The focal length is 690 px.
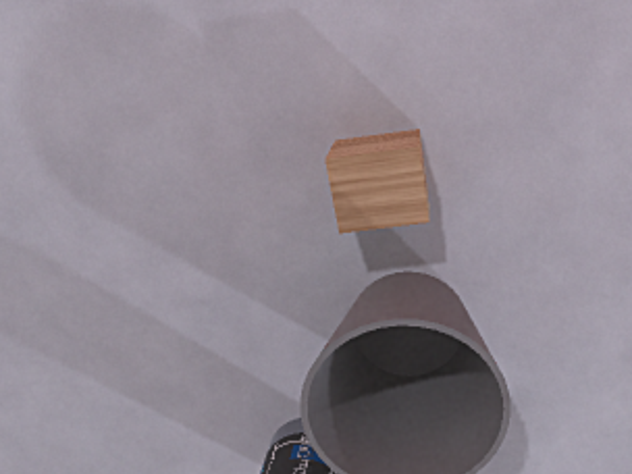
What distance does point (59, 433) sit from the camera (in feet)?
1.363

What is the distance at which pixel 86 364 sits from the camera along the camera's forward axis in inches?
15.61

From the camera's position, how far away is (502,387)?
0.275 metres

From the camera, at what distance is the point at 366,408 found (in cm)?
33.8

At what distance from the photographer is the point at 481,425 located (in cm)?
30.2

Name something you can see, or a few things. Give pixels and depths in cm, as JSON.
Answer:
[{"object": "cup", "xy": [406, 391], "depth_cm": 35.5}, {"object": "block", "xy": [379, 181], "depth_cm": 29.9}]

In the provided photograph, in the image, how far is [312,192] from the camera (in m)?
0.344
